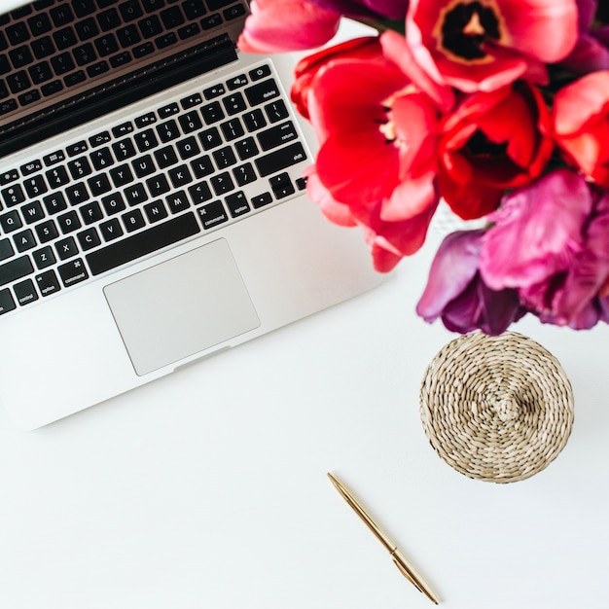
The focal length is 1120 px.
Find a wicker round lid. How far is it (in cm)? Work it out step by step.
Pixel: (496, 406)
Opposite edges: (430, 365), (562, 447)
Size in pixels = √((562 − 430)² + (447 − 365)²) = 155 px
Actual size ≈ 11.4 cm
Distance from the camera = focal length × actual size / size in pixels = 1120 × 11.4 / 155 = 82.4 cm
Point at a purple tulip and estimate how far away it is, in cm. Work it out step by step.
Pixel: (466, 290)
Opposite edges: (439, 248), (495, 335)
Size in pixels = √((495 − 439)² + (335 − 248)²) = 103 px
Actual size ≈ 5.5 cm
Distance from the camera = focal length × actual size / size in pixels = 1120 × 5.5 / 103 = 59.8 cm
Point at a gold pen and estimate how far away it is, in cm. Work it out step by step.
Pixel: (385, 542)
Opposite edges: (328, 472), (436, 604)
Size in pixels = √((436 − 328)² + (604 − 472)²) = 171 px
Actual size ≈ 13.3 cm
Distance from the camera = focal length × actual size / size in pixels = 1120 × 13.3 / 171 = 87.1 cm
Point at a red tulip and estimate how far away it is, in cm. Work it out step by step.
Pixel: (493, 147)
Opposite edges: (450, 206), (536, 89)
Size in pixels = √((536 − 450)² + (206 − 89)²) = 145 px
Actual size ≈ 7.4 cm
Distance from the camera = focal length × actual size / size in pixels = 1120 × 7.4 / 145 = 57.2 cm
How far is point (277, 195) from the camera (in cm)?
85.8
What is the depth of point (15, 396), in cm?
89.1
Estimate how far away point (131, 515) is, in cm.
90.2
